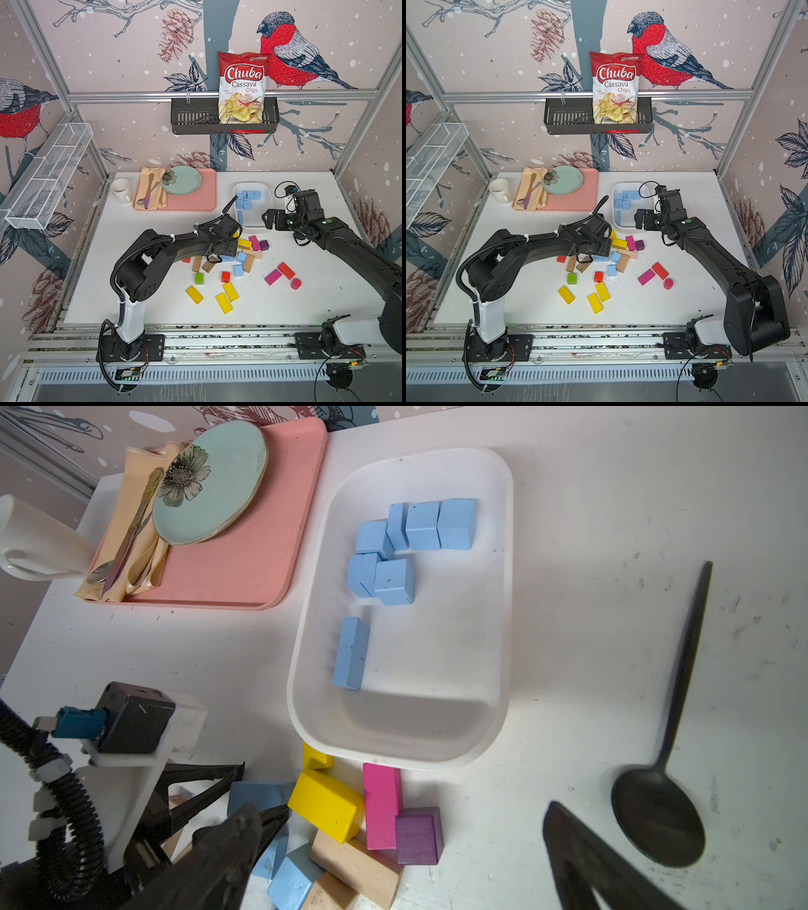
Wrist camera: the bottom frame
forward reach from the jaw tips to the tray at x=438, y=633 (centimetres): 18.5
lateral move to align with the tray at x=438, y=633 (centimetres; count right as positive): 3.2
